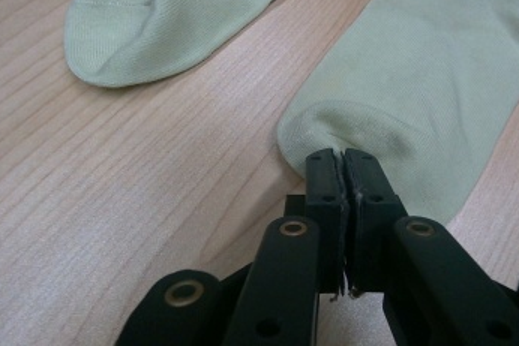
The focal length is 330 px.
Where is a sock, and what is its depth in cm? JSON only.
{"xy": [407, 96], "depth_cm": 11.1}
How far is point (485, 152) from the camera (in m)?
0.126
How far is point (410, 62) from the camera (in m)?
0.134
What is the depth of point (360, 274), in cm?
7.7
